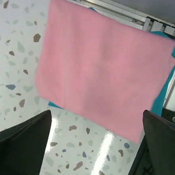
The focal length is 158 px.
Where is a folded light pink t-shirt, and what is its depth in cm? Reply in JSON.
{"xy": [99, 65], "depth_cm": 29.0}
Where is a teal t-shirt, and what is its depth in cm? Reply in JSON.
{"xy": [165, 91], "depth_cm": 32.6}
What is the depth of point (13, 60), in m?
0.342
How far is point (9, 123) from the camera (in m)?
0.364
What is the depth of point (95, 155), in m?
0.377
